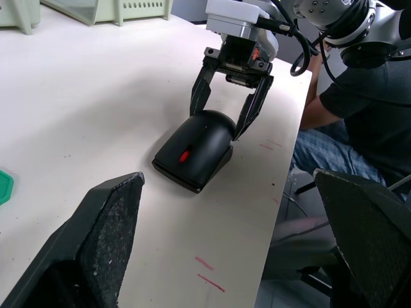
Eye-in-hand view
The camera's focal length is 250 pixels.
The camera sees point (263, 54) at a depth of 26.5 centimeters.
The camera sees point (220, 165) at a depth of 26.6 centimeters.
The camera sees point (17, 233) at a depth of 16.4 centimeters.
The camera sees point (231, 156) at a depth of 29.4 centimeters.
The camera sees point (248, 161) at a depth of 29.6 centimeters.
